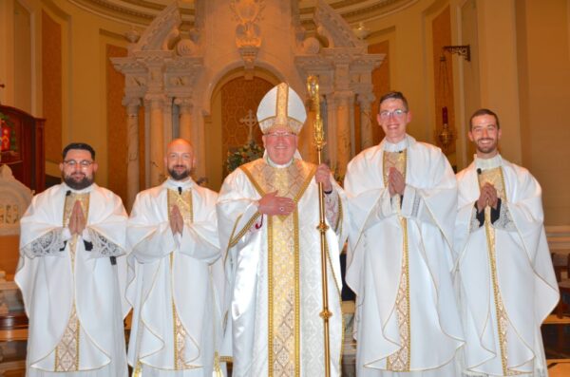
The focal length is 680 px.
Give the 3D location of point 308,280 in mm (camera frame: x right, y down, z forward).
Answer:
(177, 700, 5176)

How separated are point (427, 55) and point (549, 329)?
788 centimetres

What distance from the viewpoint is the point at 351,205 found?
5.34 metres

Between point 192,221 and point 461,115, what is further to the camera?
point 461,115

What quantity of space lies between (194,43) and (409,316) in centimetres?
888

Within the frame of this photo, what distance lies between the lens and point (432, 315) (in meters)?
5.14

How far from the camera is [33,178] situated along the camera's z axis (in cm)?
1281

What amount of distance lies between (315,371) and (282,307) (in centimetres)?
53

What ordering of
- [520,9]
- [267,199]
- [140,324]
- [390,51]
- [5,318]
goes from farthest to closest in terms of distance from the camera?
[390,51]
[520,9]
[5,318]
[140,324]
[267,199]

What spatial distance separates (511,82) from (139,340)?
8.51 meters

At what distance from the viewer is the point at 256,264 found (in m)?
5.21

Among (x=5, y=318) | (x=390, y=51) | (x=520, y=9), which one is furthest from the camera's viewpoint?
(x=390, y=51)

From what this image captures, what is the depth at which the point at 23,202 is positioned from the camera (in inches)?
444

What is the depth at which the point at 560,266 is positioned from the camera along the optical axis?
35.6 ft

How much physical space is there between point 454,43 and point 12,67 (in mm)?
8649

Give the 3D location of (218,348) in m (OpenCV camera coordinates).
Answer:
(-0.59, 1.41, 6.04)

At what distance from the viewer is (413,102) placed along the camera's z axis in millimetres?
15516

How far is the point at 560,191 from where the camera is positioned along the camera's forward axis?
11.7 m

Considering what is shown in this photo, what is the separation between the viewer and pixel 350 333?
26.5 ft

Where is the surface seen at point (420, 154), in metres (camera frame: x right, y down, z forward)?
(1.09, -0.28, 5.48)

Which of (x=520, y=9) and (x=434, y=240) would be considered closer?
(x=434, y=240)

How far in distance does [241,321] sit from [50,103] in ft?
36.1

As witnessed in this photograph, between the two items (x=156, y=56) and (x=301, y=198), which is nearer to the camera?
(x=301, y=198)
